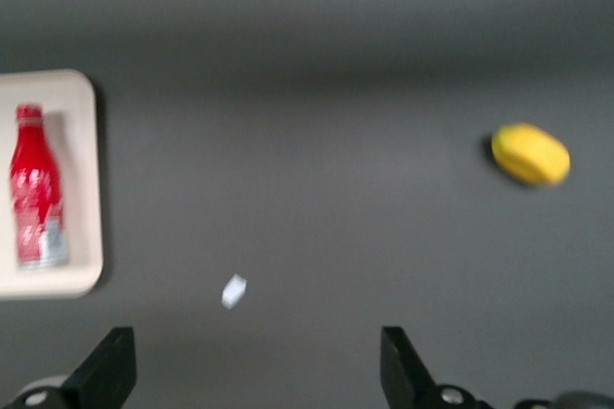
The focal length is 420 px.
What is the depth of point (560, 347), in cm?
49.4
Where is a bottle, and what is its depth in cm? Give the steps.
Pixel: (34, 174)
Edge pixels: (26, 103), (44, 267)
Apparent span = √((44 - 26)² + (267 - 103)²) = 165 px
Real span ≈ 19.6 cm
Distance from the camera = focal length × real span / apparent span = 420 × 19.6 / 165 = 49.9 cm
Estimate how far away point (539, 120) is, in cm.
50.4
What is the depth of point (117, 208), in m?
0.517
